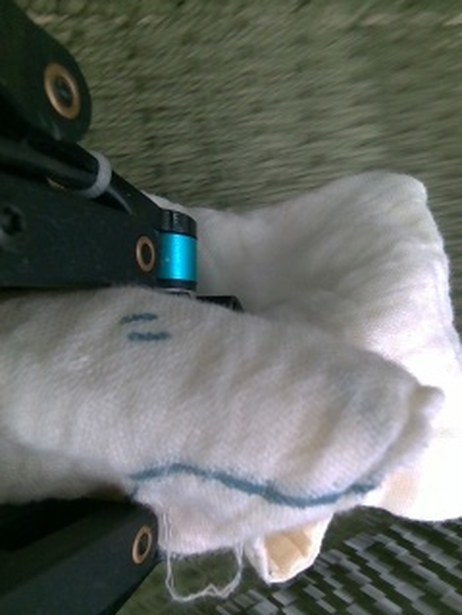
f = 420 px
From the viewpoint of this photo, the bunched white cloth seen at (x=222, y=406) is 2.5 inches away.
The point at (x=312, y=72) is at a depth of 7.3 inches.
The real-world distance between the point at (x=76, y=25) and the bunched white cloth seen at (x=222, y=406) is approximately 5.9 inches.
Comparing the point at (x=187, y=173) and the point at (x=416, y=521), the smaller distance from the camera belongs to the point at (x=187, y=173).
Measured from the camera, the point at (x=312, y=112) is 7.3 inches away.
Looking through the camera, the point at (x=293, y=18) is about 7.0 inches away.
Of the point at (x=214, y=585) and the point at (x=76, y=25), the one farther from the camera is the point at (x=214, y=585).
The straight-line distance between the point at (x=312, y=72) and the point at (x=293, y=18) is 0.8 inches.
